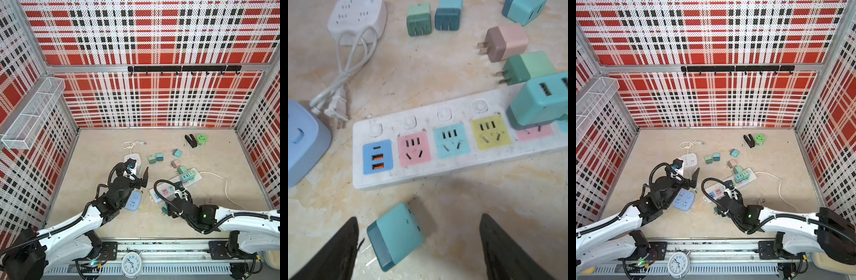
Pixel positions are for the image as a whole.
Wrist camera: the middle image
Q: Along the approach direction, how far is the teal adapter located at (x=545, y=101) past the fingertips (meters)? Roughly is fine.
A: 0.06 m
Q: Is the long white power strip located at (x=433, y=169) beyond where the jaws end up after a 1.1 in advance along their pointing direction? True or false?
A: true
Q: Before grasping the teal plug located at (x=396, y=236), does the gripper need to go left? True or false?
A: true
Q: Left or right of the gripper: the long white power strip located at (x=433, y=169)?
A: right
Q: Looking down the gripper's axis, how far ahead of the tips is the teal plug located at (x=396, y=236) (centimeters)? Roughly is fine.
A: 3 cm
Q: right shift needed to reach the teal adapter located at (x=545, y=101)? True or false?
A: true
